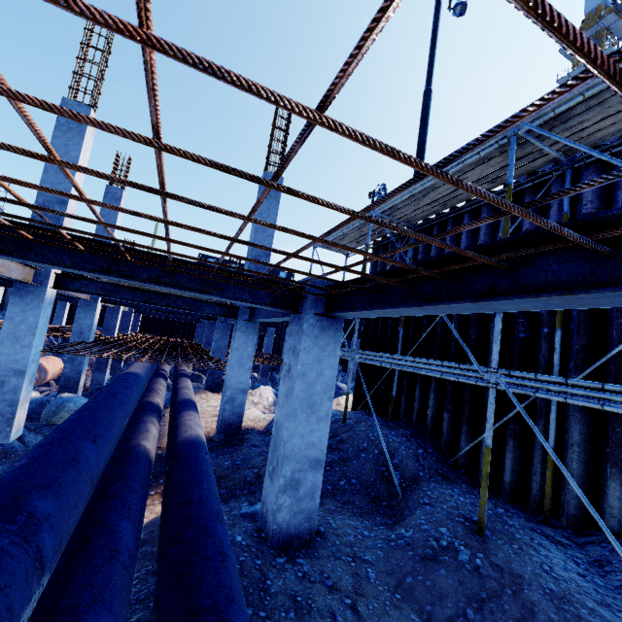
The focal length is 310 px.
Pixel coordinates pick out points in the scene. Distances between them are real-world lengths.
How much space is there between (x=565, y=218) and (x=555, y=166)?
111 centimetres

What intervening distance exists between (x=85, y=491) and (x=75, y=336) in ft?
36.7

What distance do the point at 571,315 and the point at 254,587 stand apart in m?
6.16

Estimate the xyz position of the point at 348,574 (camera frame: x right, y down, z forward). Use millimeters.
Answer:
(436, 3074, 3623)

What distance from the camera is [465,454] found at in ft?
21.6

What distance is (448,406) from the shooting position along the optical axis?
7.15 meters

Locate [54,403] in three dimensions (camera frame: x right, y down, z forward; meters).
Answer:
(-8.17, 2.96, 9.92)

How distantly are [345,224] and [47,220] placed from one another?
96.8 inches

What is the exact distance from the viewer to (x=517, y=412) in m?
5.77

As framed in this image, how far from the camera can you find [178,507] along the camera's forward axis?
3359 mm

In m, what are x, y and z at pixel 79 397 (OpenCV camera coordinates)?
(-7.67, 2.88, 10.29)

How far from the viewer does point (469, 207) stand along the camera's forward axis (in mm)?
7453

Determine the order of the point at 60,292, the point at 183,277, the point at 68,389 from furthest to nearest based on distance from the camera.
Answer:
the point at 68,389 → the point at 60,292 → the point at 183,277

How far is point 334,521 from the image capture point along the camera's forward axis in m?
4.82

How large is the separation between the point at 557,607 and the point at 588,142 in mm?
6473

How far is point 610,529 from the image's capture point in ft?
14.2

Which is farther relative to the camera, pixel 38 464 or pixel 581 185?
pixel 38 464

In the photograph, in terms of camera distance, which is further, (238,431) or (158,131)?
(238,431)

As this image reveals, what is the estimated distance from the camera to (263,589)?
3.23 meters

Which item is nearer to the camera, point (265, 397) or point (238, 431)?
point (238, 431)

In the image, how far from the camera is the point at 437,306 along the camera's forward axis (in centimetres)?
228

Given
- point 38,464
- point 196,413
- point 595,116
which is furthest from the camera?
point 196,413

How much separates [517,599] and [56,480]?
4.61 m
